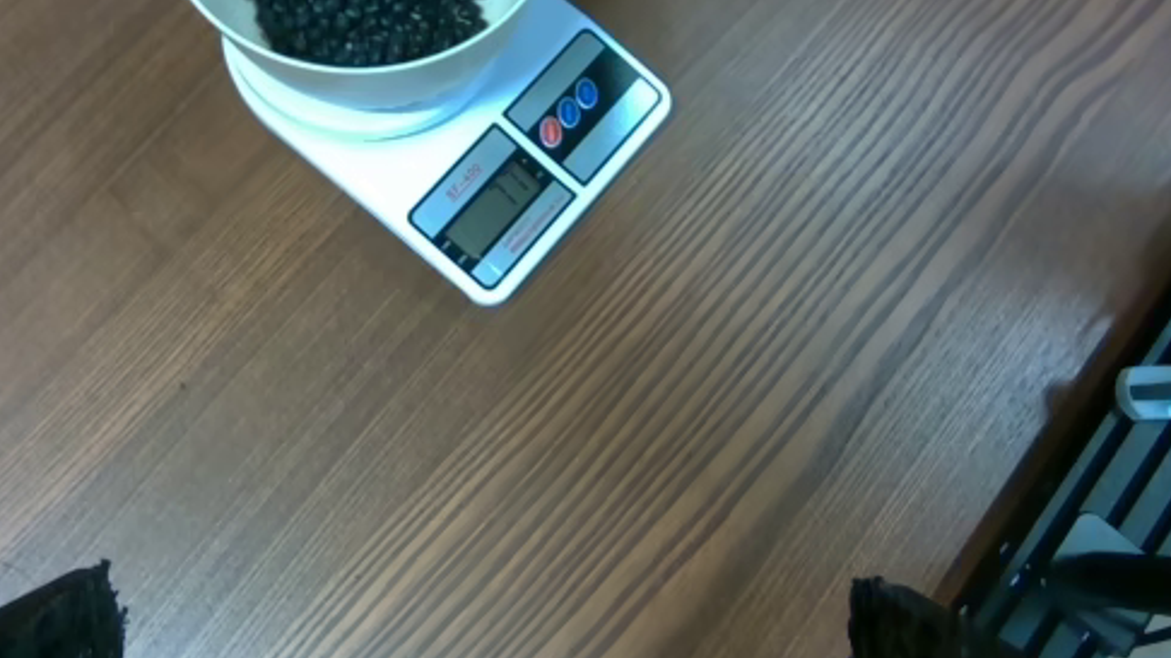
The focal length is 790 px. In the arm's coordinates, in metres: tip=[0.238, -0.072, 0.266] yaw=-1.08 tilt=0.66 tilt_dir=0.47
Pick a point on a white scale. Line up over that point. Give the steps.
White scale: at (480, 169)
Spot straight below the gripper: (489, 533)
Gap right in the image ≈ -0.007 m
Gap up in the image ≈ 0.174 m
Image right, in the arm's axes = (cos(yaw), sin(yaw)) = (cos(-1.08), sin(-1.08)) = (0.471, -0.882)
Image up, in the arm's axes = (-sin(yaw), cos(yaw)) = (0.882, 0.471)
Move = gap right × image right + gap up × image up = -0.007 × (0.471, -0.882) + 0.174 × (0.882, 0.471) = (0.150, 0.088) m
Target = tip + move = (0.238, -0.072) + (0.150, 0.088) = (0.388, 0.016) m
Distance to move = √(0.150² + 0.088²) = 0.174 m
Lined up already (within 0.02 m)? 0.174 ≥ 0.02, so no
